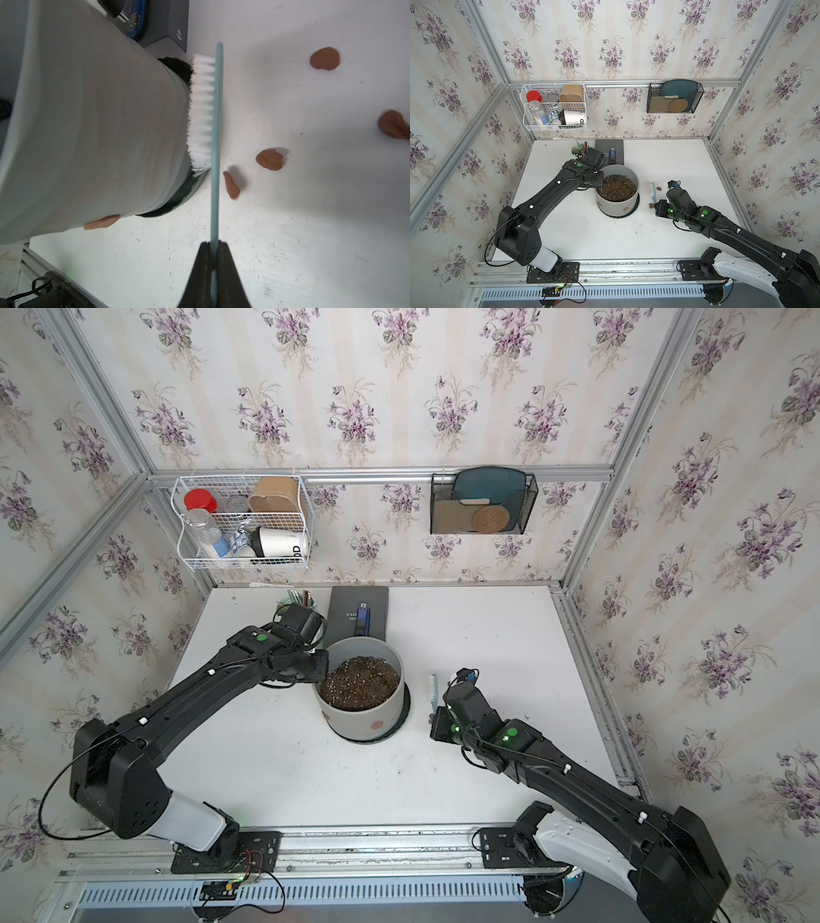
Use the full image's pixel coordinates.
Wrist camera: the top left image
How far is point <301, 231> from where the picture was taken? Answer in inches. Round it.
6 inches
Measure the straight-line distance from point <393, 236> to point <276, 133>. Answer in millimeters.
119 millimeters
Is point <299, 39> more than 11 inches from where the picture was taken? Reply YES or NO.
NO
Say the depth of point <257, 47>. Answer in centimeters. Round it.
21 centimeters
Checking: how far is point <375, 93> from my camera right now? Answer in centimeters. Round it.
14 centimeters
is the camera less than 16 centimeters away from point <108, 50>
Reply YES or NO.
YES
